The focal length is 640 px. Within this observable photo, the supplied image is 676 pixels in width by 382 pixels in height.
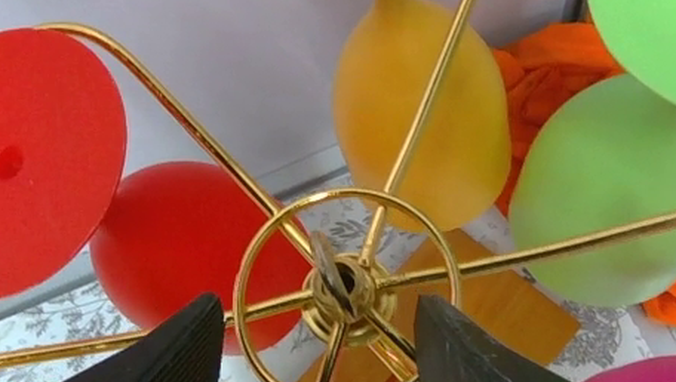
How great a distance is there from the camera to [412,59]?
24.0 cm

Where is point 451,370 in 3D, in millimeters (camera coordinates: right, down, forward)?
(19, 30, 105)

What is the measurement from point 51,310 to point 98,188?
429mm

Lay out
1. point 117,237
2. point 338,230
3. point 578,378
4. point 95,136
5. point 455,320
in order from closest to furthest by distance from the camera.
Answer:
1. point 455,320
2. point 95,136
3. point 117,237
4. point 578,378
5. point 338,230

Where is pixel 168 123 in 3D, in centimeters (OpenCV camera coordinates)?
(-11.6, -4.6, 43.9)

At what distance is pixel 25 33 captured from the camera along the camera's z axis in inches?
6.77

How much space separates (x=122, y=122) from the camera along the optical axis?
16.0 cm

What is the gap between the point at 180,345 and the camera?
107 mm

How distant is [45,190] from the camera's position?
0.518 ft

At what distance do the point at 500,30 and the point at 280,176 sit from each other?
8.13 inches

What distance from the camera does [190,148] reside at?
1.558ft

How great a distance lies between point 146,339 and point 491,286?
37.2 cm

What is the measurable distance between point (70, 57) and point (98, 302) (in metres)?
0.400

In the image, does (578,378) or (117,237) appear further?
(578,378)

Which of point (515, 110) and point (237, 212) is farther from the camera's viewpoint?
point (515, 110)

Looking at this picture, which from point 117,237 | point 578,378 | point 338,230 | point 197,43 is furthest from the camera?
point 338,230

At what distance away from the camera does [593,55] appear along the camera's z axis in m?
0.461

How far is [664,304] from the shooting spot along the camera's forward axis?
17.43 inches

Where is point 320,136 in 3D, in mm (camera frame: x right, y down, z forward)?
(-14, -43, 526)

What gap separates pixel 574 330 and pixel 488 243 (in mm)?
86

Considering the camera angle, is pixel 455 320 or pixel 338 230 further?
pixel 338 230

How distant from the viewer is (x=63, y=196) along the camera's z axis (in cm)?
15.6

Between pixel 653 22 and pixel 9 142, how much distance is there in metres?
0.159
